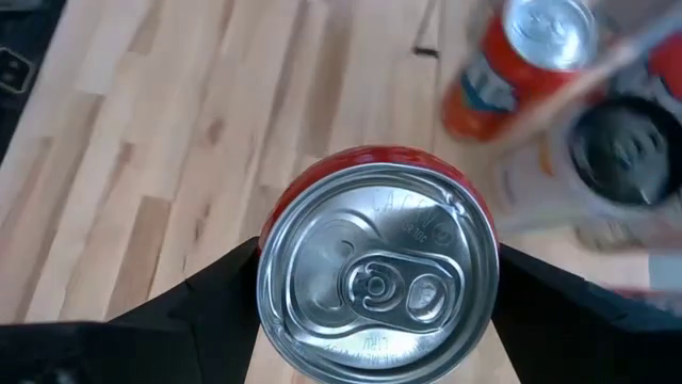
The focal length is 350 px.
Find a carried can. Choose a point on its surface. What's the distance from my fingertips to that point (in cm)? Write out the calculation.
Where the fingertips would meet: at (380, 251), depth ≈ 10.9 cm
Carried can: at (379, 270), depth ≈ 8.4 cm
Ahead = object depth - fingertip depth = 8.4 - 10.9 = -2.5 cm
Right of the fingertips ≈ -0.2 cm
Down from the fingertips ≈ 0.0 cm
Total distance = √(ahead² + right² + down²) = √((-2.5)² + (-0.2)² + 0.0²) = 2.5 cm
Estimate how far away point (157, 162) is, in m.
0.45
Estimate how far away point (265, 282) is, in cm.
8.2
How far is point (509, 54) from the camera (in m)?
0.20
